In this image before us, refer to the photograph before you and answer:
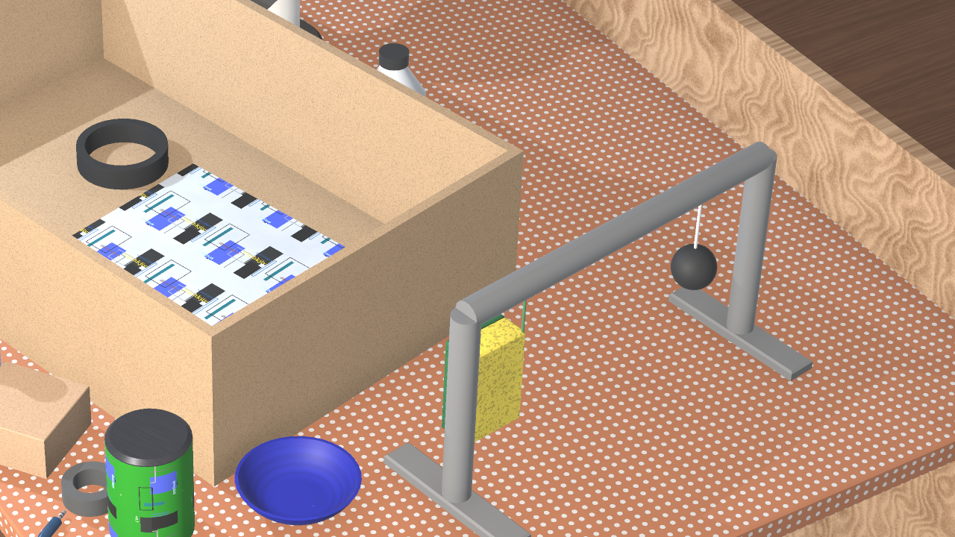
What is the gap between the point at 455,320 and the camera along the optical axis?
2.267 metres

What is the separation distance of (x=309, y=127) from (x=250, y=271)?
17.9 centimetres

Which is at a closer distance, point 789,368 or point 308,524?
point 308,524

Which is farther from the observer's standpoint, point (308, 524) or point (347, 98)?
point (347, 98)

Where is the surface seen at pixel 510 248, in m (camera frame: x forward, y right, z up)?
(2.605, 0.032, 0.019)

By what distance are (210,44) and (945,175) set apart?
0.765m

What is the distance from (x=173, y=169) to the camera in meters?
2.783

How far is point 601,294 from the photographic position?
2.653m

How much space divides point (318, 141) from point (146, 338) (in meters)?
0.432

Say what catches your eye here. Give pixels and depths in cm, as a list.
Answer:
- can [150,475]: 227.0 cm
- bowl [298,479]: 241.1 cm

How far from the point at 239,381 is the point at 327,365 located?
118 mm

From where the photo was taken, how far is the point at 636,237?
93.52 inches

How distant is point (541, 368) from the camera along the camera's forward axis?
2558mm

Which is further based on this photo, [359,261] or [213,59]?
[213,59]

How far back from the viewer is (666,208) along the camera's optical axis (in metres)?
2.394

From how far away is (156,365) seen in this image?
2.383 metres

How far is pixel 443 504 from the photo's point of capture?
2389mm

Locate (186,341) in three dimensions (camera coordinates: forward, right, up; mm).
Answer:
(2333, -251, -63)
